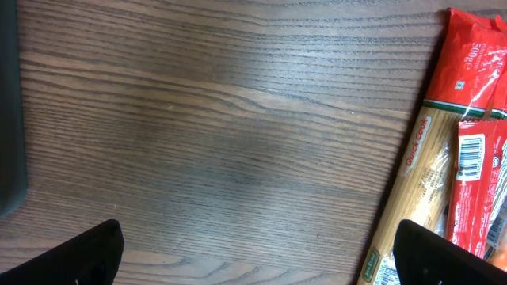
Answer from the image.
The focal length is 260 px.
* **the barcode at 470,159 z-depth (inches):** 6.9
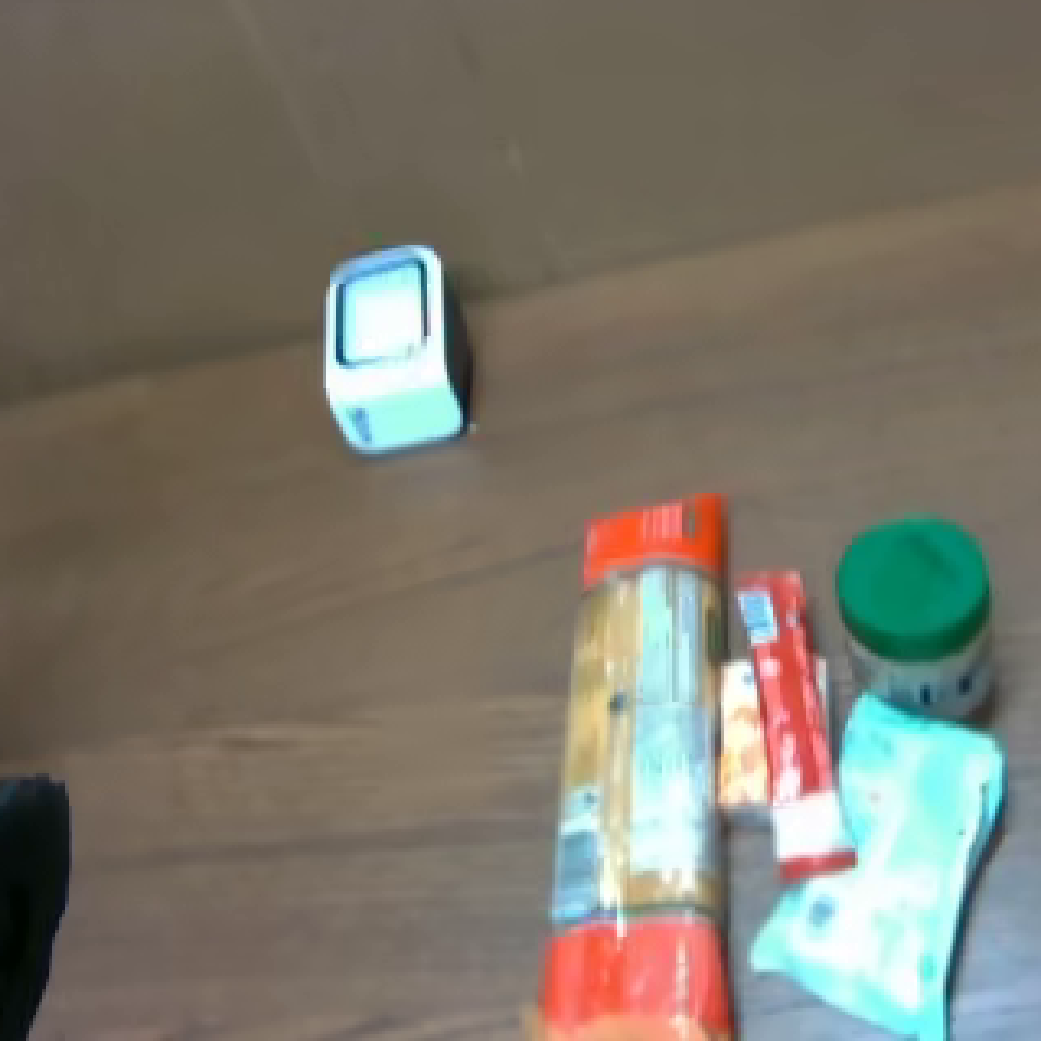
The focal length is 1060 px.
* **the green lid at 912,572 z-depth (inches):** 18.4
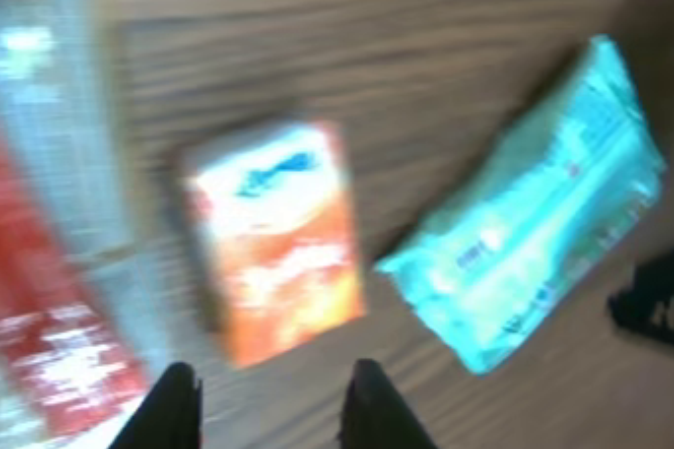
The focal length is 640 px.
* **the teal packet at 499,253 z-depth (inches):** 10.1
